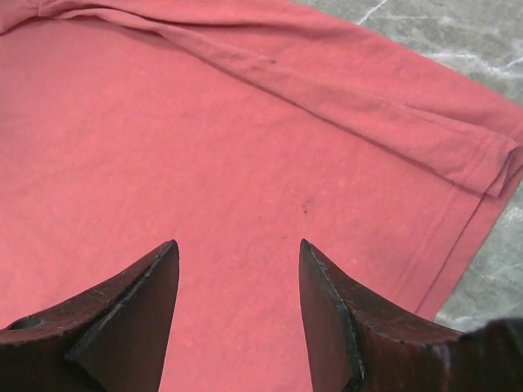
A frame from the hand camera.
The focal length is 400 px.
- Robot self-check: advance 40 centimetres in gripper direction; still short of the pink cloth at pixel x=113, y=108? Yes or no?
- No.
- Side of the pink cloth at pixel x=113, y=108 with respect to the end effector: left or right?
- Left.
